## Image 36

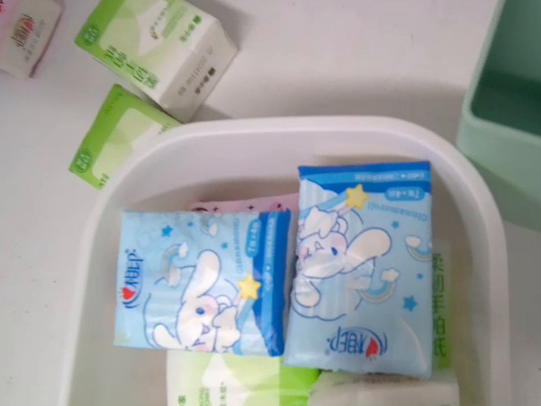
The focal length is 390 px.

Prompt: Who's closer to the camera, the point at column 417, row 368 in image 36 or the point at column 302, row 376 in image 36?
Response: point at column 417, row 368 in image 36

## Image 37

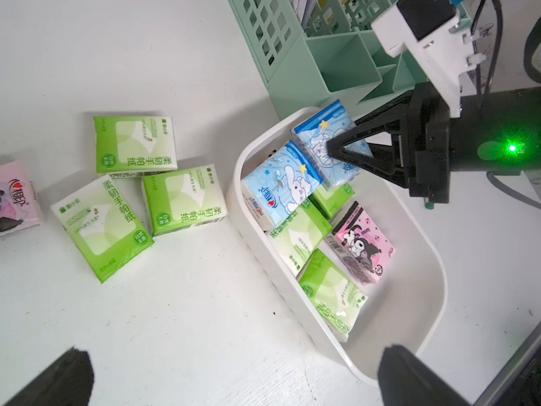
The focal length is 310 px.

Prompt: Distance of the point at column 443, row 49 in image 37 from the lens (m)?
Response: 0.226

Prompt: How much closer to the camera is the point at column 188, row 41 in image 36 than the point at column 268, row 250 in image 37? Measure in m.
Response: 0.046

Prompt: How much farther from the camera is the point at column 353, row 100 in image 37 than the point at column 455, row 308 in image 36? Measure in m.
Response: 0.227

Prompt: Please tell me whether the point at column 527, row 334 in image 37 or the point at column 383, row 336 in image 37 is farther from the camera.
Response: point at column 527, row 334 in image 37

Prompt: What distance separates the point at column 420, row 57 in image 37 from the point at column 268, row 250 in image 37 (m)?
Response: 0.181

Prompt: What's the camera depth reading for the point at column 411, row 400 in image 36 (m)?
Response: 0.118

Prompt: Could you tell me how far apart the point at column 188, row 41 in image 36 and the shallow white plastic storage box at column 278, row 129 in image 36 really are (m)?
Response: 0.100

